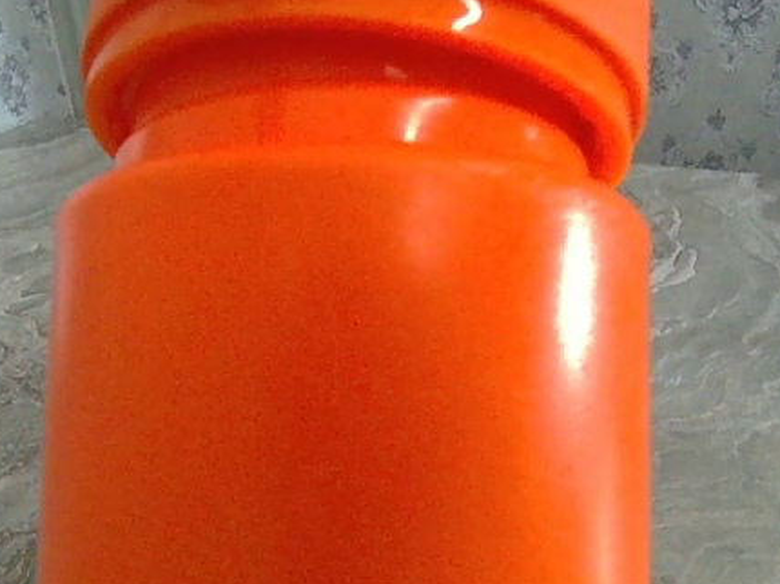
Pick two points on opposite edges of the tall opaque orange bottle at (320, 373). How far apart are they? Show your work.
Real size ~ 4.7 cm
Edges: (51, 373), (646, 373)
Apparent size = 646 - 51 = 595 px
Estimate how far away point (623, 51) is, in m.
0.055
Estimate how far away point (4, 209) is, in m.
0.463
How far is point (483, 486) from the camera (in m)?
0.047
